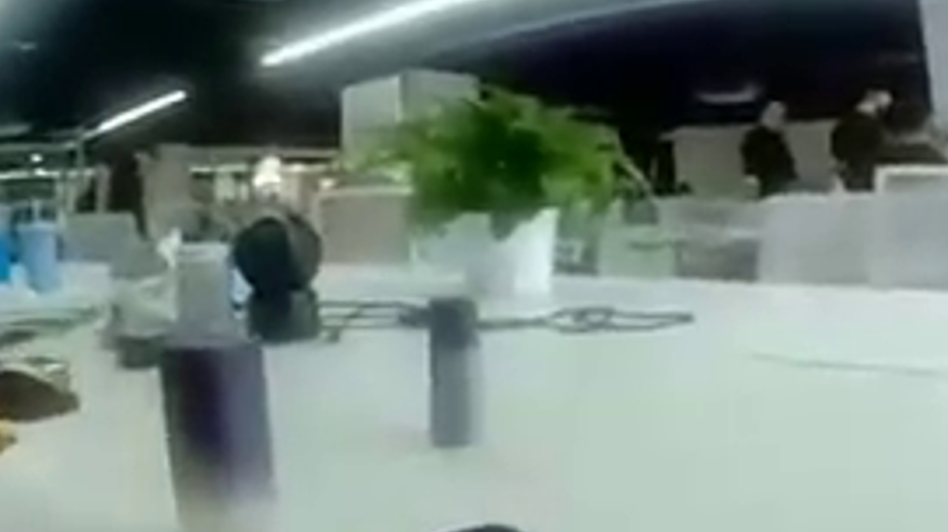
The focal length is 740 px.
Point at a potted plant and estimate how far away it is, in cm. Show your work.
Pixel: (501, 162)
Edge pixels: (445, 231), (581, 116)
Apparent span = √((581 - 445)² + (231 - 116)²) = 178 px
Real span ≈ 27.2 cm
Depth = focal length · real span / apparent span = 740 · 27.2 / 178 = 113.1 cm
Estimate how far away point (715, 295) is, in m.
1.02
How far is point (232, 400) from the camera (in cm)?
24.4
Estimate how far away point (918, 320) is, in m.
0.72
